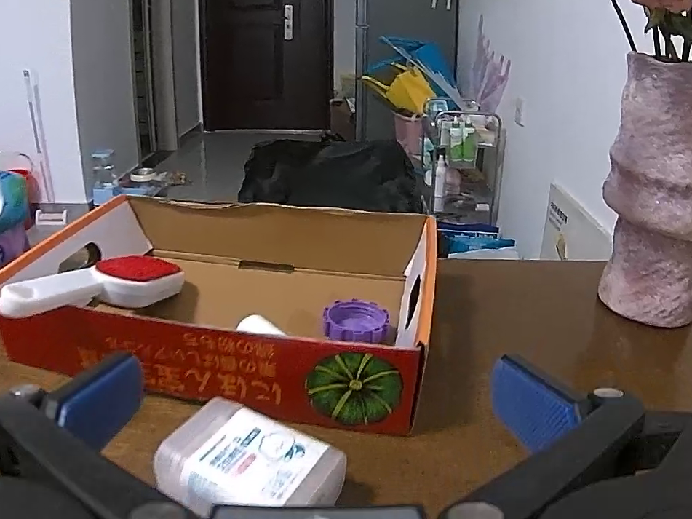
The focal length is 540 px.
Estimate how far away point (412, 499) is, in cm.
28.0
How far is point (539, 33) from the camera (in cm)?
150.3
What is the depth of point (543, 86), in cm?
148.7
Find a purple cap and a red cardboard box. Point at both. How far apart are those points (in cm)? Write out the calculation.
Purple cap: at (353, 322), depth ≈ 42.6 cm
Red cardboard box: at (208, 370), depth ≈ 33.7 cm
Offset in the image plane ≈ 10.0 cm
Depth offset = 42.6 - 33.7 = 8.9 cm
Total distance = √(offset in the image plane² + depth offset²) = √(10.0² + 8.9²) = 13.4 cm
